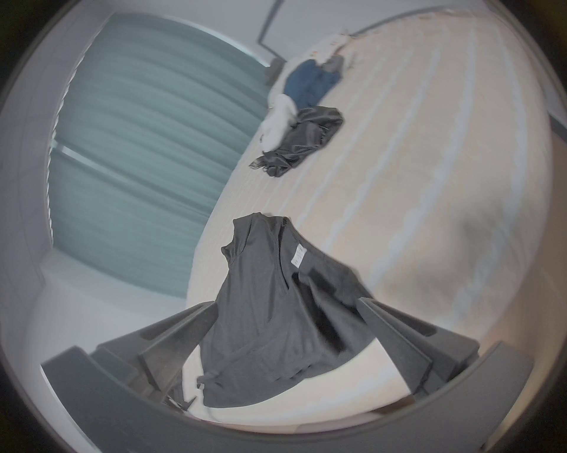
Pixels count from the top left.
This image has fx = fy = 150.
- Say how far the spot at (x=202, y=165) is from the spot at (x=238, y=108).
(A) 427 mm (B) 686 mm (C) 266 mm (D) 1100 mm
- (B)
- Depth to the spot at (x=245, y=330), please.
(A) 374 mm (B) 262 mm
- (B)
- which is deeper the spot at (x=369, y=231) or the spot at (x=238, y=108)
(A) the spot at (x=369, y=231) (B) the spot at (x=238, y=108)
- (B)
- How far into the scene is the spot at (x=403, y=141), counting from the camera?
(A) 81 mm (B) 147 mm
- (B)
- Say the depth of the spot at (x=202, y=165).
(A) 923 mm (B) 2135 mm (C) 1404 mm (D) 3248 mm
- (C)
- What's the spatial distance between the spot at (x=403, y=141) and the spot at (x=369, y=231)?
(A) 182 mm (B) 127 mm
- (B)
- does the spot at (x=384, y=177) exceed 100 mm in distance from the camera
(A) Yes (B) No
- (A)
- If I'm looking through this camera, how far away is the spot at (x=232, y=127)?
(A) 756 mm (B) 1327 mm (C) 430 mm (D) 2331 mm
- (B)
